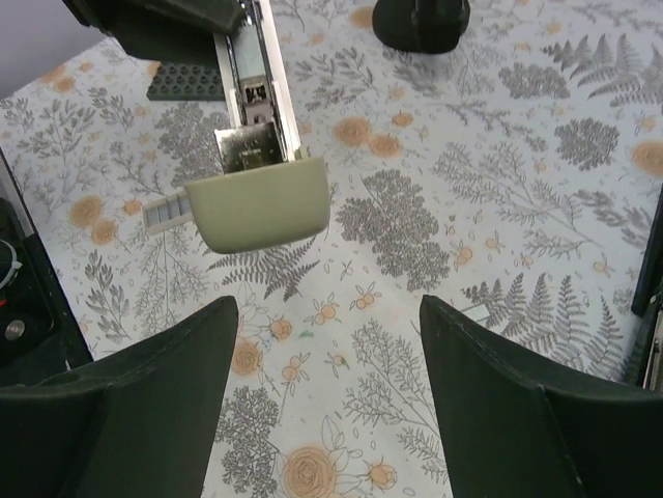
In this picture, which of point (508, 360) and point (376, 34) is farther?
point (376, 34)

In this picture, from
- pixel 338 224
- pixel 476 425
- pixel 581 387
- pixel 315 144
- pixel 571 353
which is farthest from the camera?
pixel 315 144

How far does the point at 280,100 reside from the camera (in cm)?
16.9

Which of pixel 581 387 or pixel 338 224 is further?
pixel 338 224

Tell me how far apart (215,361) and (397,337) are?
0.236 m

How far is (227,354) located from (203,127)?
1.294 ft

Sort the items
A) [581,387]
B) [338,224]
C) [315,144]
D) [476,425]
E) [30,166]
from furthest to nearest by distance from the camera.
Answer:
[30,166] > [315,144] > [338,224] > [476,425] > [581,387]

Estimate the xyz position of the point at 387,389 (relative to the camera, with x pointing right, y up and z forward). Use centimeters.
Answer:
(4.5, -10.8, 32.4)

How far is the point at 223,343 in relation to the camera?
132 mm

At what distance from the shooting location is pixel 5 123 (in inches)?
20.64

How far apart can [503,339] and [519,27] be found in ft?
1.610

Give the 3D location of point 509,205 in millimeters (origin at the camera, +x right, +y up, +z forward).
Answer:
(163, 44, 373)

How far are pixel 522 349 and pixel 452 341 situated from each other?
0.066ft

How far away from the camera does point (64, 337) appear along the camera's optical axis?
1.274 feet

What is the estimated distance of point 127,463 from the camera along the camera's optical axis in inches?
2.81

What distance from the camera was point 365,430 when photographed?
12.36 inches

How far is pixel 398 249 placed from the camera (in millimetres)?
372

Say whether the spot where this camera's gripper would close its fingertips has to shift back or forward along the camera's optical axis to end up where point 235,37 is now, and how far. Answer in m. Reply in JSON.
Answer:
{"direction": "forward", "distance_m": 0.029}

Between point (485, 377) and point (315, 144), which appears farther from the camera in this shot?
point (315, 144)

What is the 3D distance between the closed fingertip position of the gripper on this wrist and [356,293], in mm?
213

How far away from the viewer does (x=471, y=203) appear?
14.95 inches

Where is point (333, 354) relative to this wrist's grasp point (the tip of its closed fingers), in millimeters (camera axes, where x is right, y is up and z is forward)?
(2, -65, 192)

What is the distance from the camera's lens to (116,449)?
68 millimetres

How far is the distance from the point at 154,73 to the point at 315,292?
376 millimetres

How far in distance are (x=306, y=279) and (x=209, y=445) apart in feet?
0.839

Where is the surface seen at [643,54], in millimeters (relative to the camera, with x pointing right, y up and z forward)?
(327, 209, 423)

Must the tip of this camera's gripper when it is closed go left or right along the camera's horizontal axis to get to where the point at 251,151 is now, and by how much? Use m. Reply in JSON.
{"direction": "left", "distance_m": 0.029}
